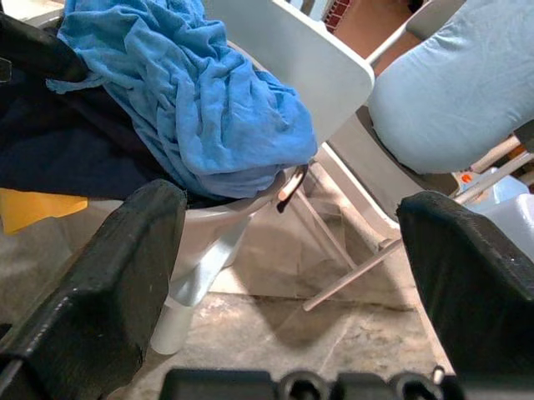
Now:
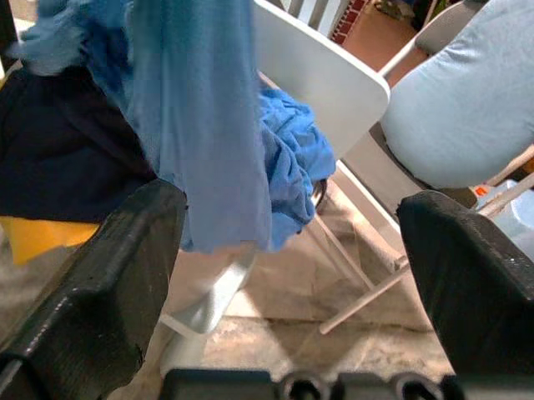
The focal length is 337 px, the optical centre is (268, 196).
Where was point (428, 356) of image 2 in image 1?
[406, 333]
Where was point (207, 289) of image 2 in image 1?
[194, 264]
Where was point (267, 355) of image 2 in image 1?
[252, 330]
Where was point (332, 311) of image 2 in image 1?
[316, 289]
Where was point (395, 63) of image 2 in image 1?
[385, 48]
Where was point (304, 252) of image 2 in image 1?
[290, 233]
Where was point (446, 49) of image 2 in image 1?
[435, 36]
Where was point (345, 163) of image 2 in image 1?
[331, 146]
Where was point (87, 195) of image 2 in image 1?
[76, 169]
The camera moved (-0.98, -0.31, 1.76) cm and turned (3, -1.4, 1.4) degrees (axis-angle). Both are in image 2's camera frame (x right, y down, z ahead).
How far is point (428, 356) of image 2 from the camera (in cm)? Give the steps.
Match in image 1: (406, 333)
Lens distortion: small
With the camera's turn undone = (406, 333) rotated by (-3, 1.4, -1.4) degrees = (423, 352)
Disparity in x = 423 - 428 = -5 px, too small to triangulate
Depth by eye ~ 101.0 cm
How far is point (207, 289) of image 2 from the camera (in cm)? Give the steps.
Match in image 1: (194, 264)
Lens distortion: small
With the camera's turn undone = (194, 264) rotated by (-3, 1.4, -1.4) degrees = (204, 284)
Disparity in y = 284 - 289 = -5 px, too small to triangulate
Depth by eye ~ 57.1 cm
